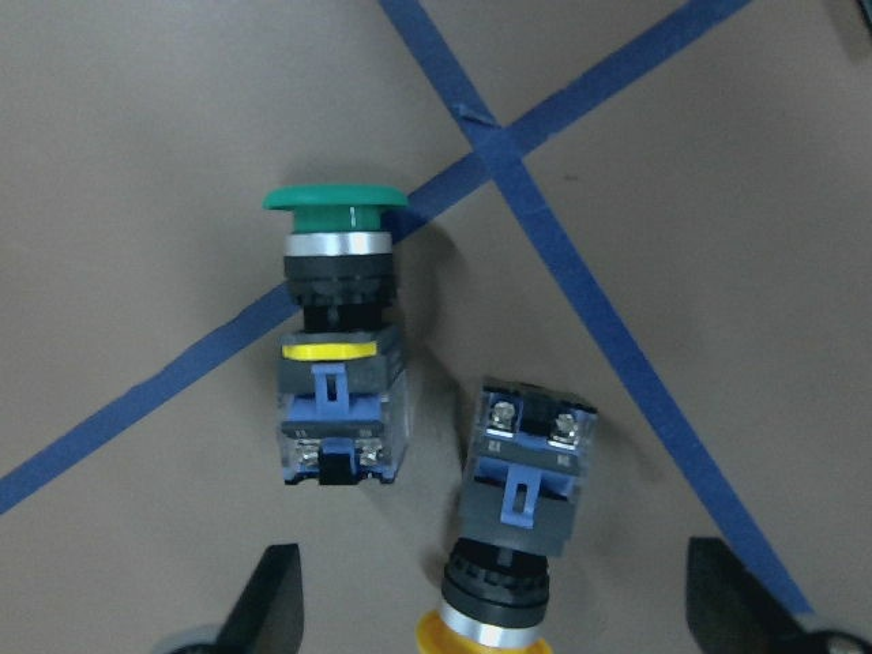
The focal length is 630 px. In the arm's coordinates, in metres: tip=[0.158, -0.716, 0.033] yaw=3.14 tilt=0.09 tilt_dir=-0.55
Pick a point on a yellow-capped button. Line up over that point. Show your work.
Yellow-capped button: at (514, 533)
Spot straight below the gripper: (488, 549)
Error right in the image ≈ 0.007 m
Error up in the image ≈ 0.006 m
Image right, in the arm's axes = (cos(yaw), sin(yaw)) = (cos(3.14), sin(3.14)) = (-1.000, 0.002)
Image up, in the arm's axes = (-sin(yaw), cos(yaw)) = (-0.002, -1.000)
Move = error right × image right + error up × image up = 0.007 × (-1.000, 0.002) + 0.006 × (-0.002, -1.000) = (-0.007, -0.006) m
Target = tip + move = (0.158, -0.716) + (-0.007, -0.006) = (0.151, -0.722) m
Distance to move = √((-0.007)² + (-0.006)²) = 0.009 m
Lined up to begin with (within 0.02 m)? 0.009 < 0.02, so yes
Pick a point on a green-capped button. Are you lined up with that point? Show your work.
Green-capped button: at (338, 353)
Spot straight below the gripper: (488, 549)
Error right in the image ≈ -0.036 m
Error up in the image ≈ 0.053 m
Image right, in the arm's axes = (cos(yaw), sin(yaw)) = (cos(3.14), sin(3.14)) = (-1.000, 0.002)
Image up, in the arm's axes = (-sin(yaw), cos(yaw)) = (-0.002, -1.000)
Move = error right × image right + error up × image up = -0.036 × (-1.000, 0.002) + 0.053 × (-0.002, -1.000) = (0.036, -0.053) m
Target = tip + move = (0.158, -0.716) + (0.036, -0.053) = (0.194, -0.769) m
Distance to move = √(0.036² + (-0.053)²) = 0.064 m
Lined up (within 0.02 m)? 0.064 ≥ 0.02, so no
